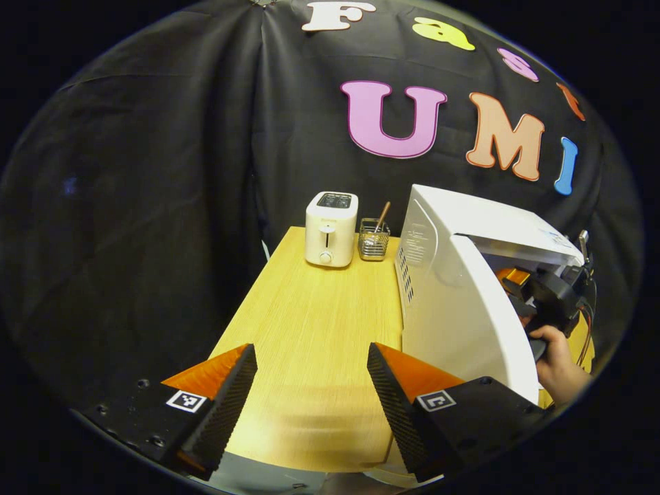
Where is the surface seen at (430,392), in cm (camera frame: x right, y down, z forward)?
(4.8, 7.5, 7.2)

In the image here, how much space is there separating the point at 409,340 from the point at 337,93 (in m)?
0.774

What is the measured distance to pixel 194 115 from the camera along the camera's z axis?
0.344 meters

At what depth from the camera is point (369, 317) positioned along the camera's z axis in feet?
1.355

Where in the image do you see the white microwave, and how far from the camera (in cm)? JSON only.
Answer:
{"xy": [492, 230], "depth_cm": 25.9}

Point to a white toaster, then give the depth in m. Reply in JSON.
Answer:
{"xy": [331, 228], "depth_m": 0.495}

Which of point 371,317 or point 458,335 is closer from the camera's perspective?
point 458,335

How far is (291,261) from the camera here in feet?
1.851

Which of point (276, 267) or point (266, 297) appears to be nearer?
point (266, 297)

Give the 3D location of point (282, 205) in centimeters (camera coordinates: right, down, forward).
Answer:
(-16.4, -16.8, 73.7)

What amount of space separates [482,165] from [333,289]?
2.170ft

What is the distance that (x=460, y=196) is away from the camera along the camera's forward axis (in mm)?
418

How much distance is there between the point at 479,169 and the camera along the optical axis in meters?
0.568

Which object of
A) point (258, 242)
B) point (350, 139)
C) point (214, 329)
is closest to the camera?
point (214, 329)

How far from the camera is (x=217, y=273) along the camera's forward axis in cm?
53.1

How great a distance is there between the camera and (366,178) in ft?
2.250

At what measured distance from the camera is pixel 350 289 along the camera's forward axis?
1.601 feet

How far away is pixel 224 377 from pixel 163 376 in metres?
0.473

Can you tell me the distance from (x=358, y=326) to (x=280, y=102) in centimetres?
76.2

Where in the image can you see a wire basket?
[373,238]
